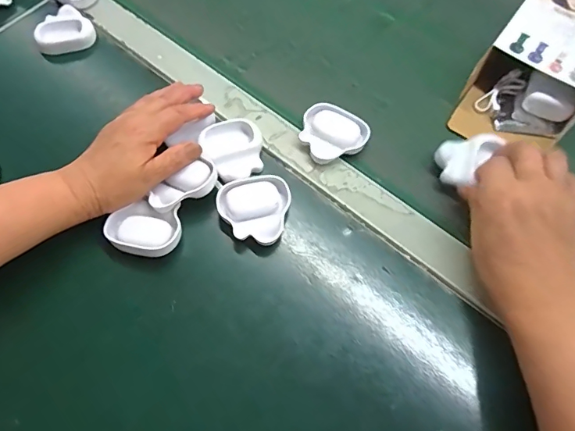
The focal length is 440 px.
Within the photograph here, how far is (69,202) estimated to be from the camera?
33.5cm

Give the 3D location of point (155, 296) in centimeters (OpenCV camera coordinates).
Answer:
(-10.9, 6.6, 35.4)

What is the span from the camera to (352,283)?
0.370 metres

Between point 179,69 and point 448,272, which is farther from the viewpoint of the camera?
point 179,69

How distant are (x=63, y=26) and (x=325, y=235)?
1.203 feet

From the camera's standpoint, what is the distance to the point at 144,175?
0.355 metres

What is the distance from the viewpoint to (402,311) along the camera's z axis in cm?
36.3

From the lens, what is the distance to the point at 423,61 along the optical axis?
18.86 inches

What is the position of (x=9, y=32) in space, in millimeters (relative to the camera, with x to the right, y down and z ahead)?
(-313, -207, 469)

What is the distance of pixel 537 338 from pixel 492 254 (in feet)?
0.203

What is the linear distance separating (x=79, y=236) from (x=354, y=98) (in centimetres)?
29.6

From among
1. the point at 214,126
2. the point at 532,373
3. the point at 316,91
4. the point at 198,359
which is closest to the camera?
the point at 532,373

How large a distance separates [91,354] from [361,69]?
37.6cm

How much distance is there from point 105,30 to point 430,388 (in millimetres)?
477

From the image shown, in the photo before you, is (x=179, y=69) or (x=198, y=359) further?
(x=179, y=69)

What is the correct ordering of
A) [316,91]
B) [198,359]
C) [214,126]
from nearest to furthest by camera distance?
[198,359] < [214,126] < [316,91]

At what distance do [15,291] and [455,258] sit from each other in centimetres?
35.9

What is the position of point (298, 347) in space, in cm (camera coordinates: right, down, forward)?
(0.8, 10.3, 34.5)

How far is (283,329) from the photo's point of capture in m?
0.351

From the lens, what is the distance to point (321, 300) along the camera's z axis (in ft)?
1.189

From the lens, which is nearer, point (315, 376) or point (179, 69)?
point (315, 376)

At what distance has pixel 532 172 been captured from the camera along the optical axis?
336 millimetres

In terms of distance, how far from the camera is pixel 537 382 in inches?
12.04
